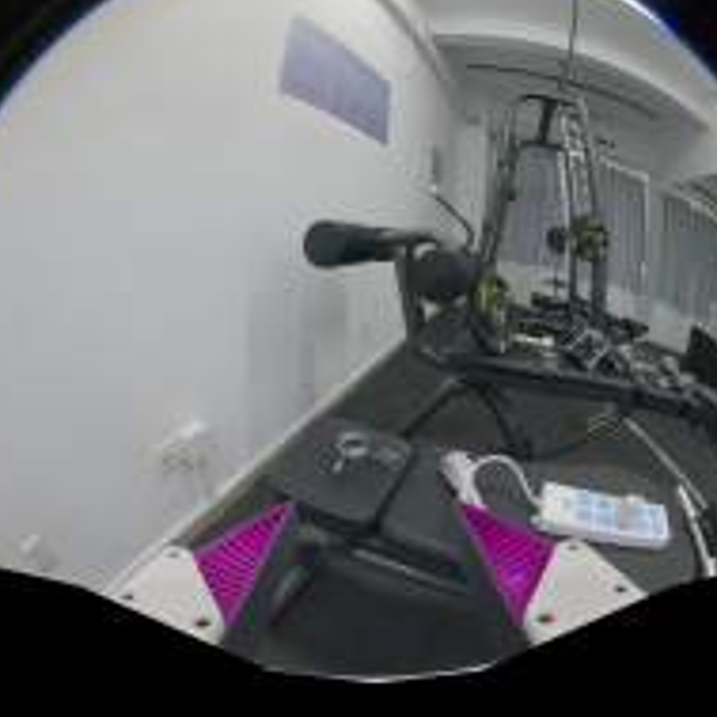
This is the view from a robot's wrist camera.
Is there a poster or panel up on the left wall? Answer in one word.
Yes

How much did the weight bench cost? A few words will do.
Can't tell from the photo.

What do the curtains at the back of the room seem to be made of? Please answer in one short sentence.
They seem to be made of gray fabric.

What's the distance to the spot at <354, 457> from the camera position in cm?
64.2 cm

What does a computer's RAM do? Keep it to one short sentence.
RAM temporarily holds the data and programs a computer is actively using.

How far do you reckon the spot at <354, 457> is from the white wall at <142, 263> in cm?
66.9 cm

